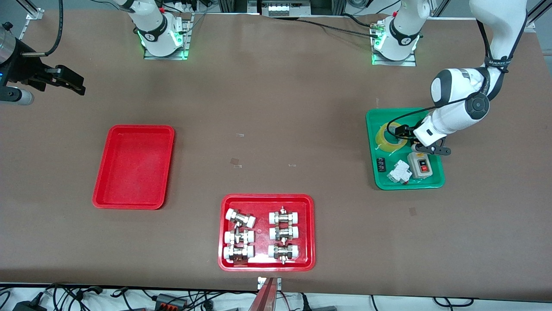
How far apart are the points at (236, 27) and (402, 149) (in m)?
0.91
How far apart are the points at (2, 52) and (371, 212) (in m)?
1.07
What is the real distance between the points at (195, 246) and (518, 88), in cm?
148.5
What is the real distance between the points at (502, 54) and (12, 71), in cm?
110.3
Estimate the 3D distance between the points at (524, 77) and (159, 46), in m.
1.60
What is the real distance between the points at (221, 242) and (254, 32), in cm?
93.2
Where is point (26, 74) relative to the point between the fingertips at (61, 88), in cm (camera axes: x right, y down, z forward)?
3.0, 0.5, -12.8
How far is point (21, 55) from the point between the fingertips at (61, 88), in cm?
15.2
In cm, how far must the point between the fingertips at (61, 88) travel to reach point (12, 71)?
15.2
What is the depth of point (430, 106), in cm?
118.8
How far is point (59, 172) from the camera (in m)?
1.10
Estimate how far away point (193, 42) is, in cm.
130.0
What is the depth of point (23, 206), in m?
1.05
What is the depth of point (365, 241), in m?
1.01
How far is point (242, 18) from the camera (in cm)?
132.6
